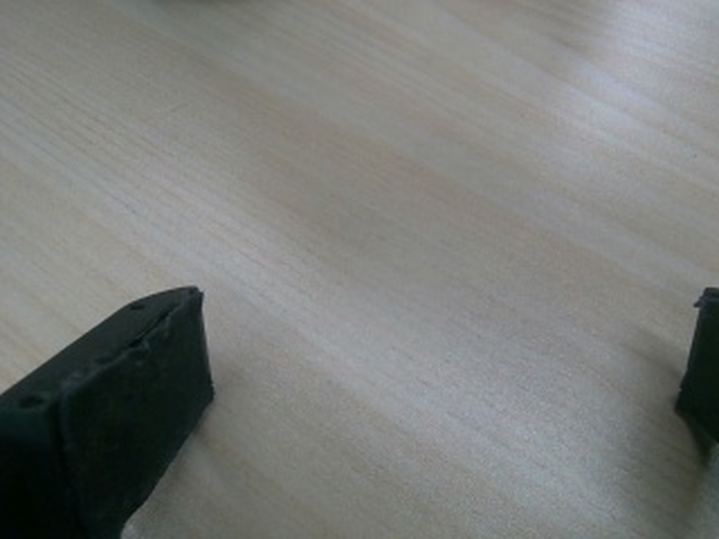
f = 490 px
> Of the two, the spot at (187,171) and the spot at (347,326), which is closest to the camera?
The spot at (347,326).
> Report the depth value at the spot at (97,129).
Approx. 13 cm.
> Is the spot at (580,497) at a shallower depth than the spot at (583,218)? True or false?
True.
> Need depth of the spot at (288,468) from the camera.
Approx. 9 cm.
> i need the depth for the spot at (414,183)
Approx. 12 cm.
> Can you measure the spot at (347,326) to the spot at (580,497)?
Approx. 6 cm.
